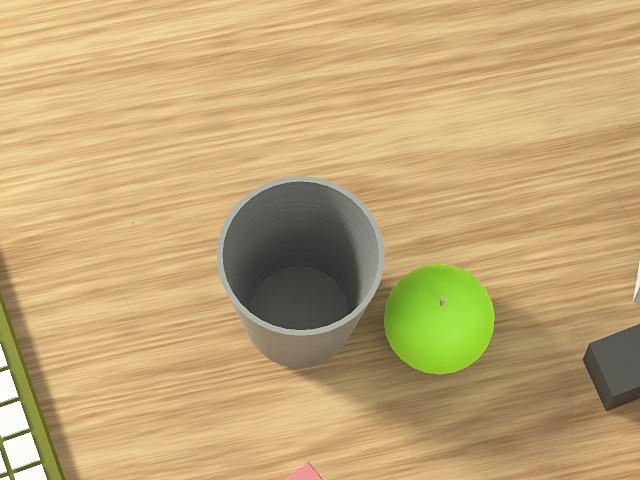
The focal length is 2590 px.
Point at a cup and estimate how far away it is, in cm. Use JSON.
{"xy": [300, 267], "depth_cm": 146.0}
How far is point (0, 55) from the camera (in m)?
1.503
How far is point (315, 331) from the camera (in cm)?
134.0
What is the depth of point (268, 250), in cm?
143.0
